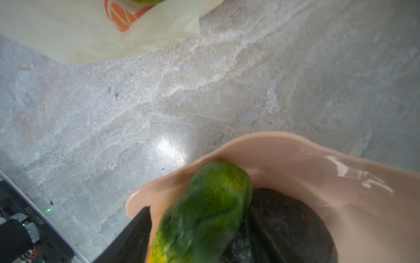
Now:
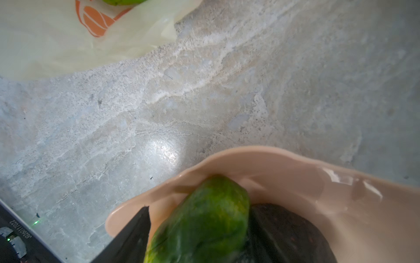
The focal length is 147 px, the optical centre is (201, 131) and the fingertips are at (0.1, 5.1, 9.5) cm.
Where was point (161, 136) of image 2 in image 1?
[174, 128]
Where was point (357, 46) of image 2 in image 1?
[370, 44]
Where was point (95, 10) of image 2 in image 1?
[120, 7]
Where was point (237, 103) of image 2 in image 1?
[249, 97]
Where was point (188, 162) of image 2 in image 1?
[200, 154]
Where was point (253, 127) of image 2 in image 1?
[264, 121]
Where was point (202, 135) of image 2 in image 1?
[214, 128]
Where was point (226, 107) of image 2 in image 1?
[239, 101]
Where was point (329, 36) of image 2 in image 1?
[342, 35]
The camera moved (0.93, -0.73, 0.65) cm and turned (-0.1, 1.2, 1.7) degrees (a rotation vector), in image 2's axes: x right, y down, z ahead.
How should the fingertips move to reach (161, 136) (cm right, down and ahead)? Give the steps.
In image 1: (174, 128)
Lens distortion: small
Corrected for the turn = (174, 128) rotated by (0.1, -1.2, -1.7) degrees = (171, 129)
Disparity in x = 171 − 161 = 10 px
Pixels from centre = 171 − 201 = -30 px
Depth = (focal length × move right − pixels from centre × move ahead) / disparity = (147 × 0.93 − (-30) × 0.65) / 10 = (136.71 − (-19.5)) / 10 = 156.21 / 10 = 15.6 cm
Right of the camera = (x − centre x) × depth / focal length = (161 − 201) × 15.6 / 147 = -4.2 cm
Down from the camera = (y − centre y) × depth / focal length = (136 − 131) × 15.6 / 147 = 0.5 cm
From the fingertips = (right, down, depth) − fingertips = (-4.2, 0.5, 15.6) − (0.1, 5.1, 9.5) = (-4.3, -4.6, 6.1) cm
Between the fingers? no
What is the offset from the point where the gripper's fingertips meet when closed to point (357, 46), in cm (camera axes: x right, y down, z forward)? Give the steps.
In image 1: (370, 44)
Lens distortion: small
Corrected for the turn = (370, 44) rotated by (0.1, -1.2, -1.7) degrees = (361, 41)
Disparity in y = 41 − 46 = -5 px, too small to triangulate
Estimated depth ≈ 10.3 cm
Right of the camera ≈ 11.0 cm
Down from the camera ≈ -5.5 cm
From the fingertips = (right, down, depth) − fingertips = (11.0, -5.5, 10.3) − (0.1, 5.1, 9.5) = (10.9, -10.6, 0.8) cm
Between the fingers? no
